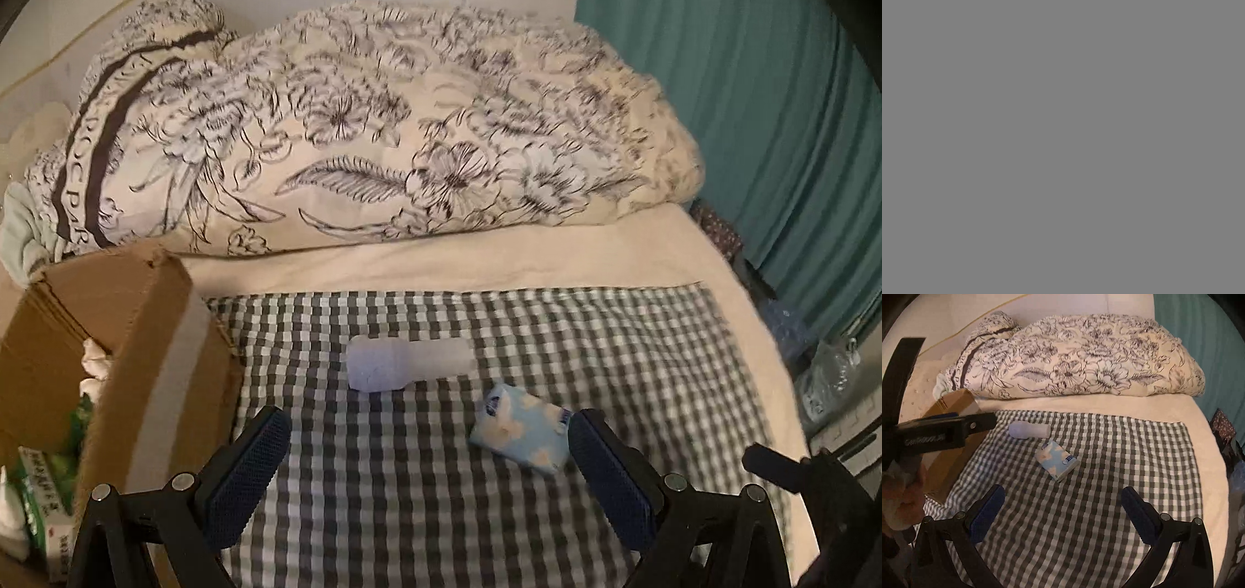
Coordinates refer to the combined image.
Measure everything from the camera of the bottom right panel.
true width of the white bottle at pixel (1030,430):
35 mm
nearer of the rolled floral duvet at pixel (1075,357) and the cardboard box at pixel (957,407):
The cardboard box
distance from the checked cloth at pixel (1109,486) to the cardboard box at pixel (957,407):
366 mm
